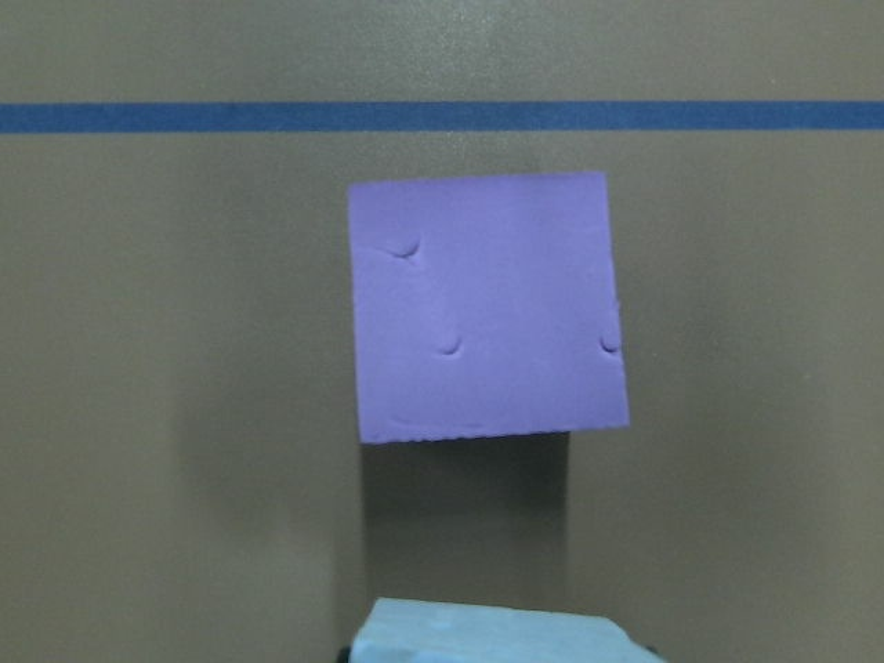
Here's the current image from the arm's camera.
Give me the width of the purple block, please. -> approximately 61 millimeters
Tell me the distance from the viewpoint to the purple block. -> approximately 147 millimeters
